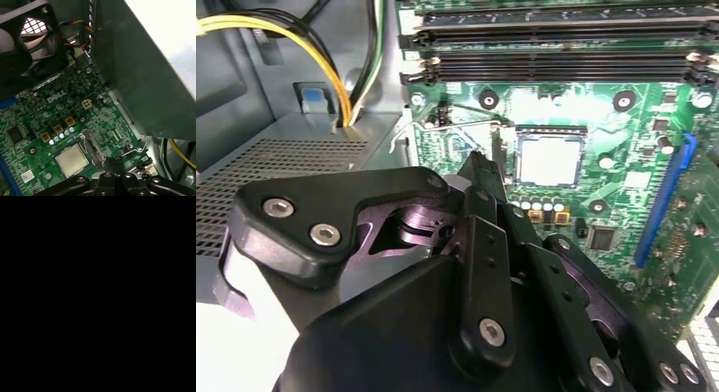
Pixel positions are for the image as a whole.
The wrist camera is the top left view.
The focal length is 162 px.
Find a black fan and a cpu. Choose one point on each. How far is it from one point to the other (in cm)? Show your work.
Black fan: at (11, 53), depth ≈ 11.5 cm
Cpu: at (71, 160), depth ≈ 20.4 cm
Offset in the image plane ≈ 11.2 cm
Depth offset = 20.4 - 11.5 = 8.9 cm
Distance = √(offset in the image plane² + depth offset²) = √(11.2² + 8.9²) = 14.3 cm
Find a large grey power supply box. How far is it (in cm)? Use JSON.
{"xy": [170, 81], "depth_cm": 10.0}
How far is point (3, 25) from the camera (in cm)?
8.7
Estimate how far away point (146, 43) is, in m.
0.101
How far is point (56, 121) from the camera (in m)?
0.217
